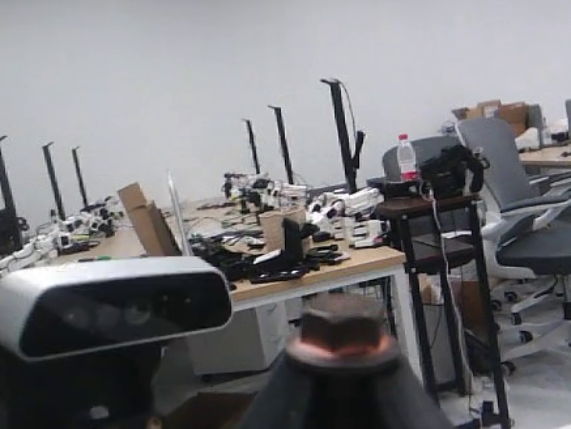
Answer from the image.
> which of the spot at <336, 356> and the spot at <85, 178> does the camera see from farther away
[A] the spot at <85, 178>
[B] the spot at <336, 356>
[A] the spot at <85, 178>
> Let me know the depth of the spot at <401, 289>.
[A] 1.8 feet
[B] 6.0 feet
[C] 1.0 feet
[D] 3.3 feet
[B] 6.0 feet
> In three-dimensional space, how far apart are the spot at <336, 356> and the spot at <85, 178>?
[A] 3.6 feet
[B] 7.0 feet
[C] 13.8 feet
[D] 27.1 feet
[C] 13.8 feet
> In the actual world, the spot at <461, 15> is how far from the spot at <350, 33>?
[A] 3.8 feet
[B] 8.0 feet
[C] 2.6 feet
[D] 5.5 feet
[C] 2.6 feet
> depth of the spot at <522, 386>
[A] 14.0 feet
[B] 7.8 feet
[B] 7.8 feet
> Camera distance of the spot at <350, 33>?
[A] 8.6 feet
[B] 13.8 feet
[B] 13.8 feet
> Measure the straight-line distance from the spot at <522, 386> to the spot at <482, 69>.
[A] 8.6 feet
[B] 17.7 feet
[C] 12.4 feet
[A] 8.6 feet
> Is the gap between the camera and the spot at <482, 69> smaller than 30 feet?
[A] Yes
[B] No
[A] Yes
